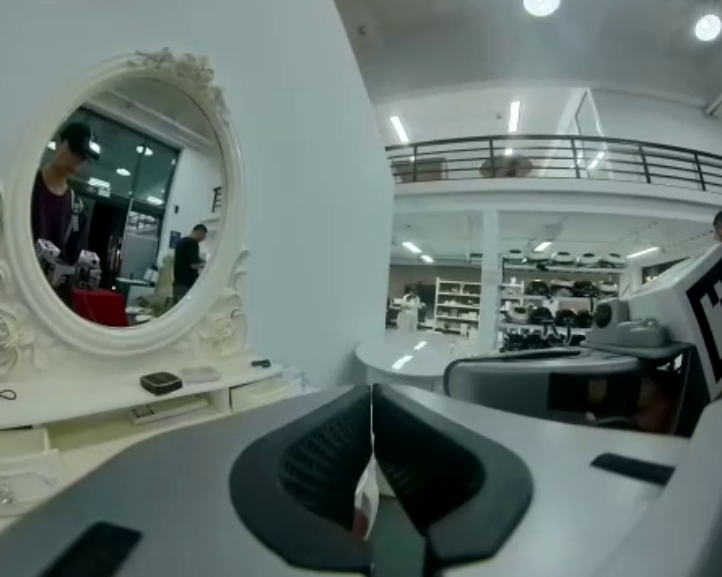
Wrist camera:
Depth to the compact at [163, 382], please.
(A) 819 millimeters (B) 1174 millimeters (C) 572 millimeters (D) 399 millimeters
(D)
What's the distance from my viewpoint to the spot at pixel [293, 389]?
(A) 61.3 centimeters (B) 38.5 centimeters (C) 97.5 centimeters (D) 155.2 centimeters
(A)
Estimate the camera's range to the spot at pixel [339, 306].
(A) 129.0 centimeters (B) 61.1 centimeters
(A)
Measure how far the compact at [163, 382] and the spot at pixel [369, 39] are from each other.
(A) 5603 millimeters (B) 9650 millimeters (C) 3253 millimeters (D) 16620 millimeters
(A)
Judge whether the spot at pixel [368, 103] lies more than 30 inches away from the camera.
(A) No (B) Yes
(B)
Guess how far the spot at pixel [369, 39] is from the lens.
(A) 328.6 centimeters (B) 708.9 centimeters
(A)
